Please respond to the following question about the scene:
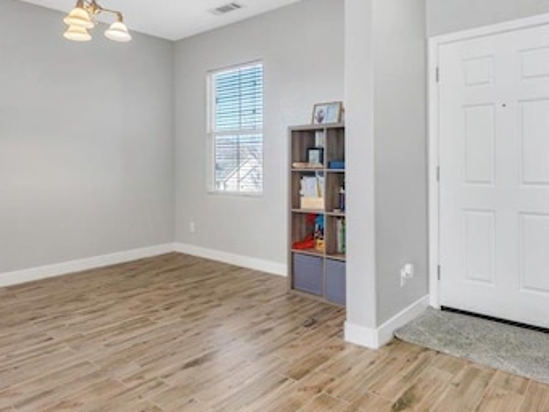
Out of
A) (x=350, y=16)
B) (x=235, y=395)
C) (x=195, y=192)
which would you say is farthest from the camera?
(x=195, y=192)

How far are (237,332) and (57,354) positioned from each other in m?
1.13

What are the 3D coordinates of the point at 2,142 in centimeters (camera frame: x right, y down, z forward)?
(-259, -62, 404)

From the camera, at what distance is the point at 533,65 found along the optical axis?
282cm

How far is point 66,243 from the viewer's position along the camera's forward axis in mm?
4595

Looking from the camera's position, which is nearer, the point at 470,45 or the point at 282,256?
the point at 470,45

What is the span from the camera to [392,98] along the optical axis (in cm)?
287

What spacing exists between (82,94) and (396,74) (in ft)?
11.1

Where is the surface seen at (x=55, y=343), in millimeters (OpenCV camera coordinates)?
(-1428, 878, 2911)

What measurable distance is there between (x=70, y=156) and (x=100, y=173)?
0.39 metres

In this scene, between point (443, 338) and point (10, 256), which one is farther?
point (10, 256)

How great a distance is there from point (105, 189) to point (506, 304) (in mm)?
4034

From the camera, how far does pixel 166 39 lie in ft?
17.5

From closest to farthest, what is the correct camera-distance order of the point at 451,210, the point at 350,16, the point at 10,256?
the point at 350,16
the point at 451,210
the point at 10,256

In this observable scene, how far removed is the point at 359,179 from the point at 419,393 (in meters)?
1.22

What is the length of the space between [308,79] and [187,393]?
301 centimetres

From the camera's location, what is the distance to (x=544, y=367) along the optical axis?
2534 mm

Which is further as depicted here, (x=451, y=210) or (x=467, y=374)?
(x=451, y=210)

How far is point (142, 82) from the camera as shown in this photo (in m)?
5.12

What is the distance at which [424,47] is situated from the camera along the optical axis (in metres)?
3.23

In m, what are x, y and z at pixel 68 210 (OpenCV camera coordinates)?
(-2.18, 0.02, 4.58)

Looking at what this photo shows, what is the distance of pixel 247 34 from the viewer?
4.67 meters

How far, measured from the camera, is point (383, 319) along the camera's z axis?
289cm
